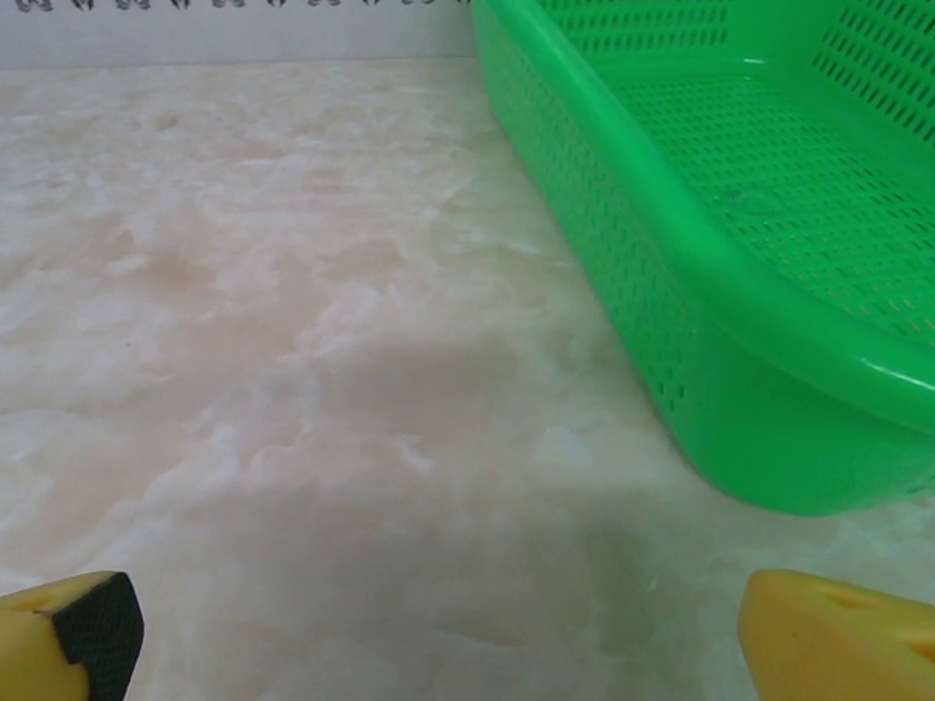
After going 600mm forward, am I still short of the basket at (726, 148)?
A) No
B) Yes
A)
Is the gripper currently to the right of the basket at (726, 148), so that it must move left?
A) Yes
B) No
B)
From the gripper's perspective, how far above or below its aim is the basket at (726, 148)?
A) 38mm down
B) 38mm up
B)
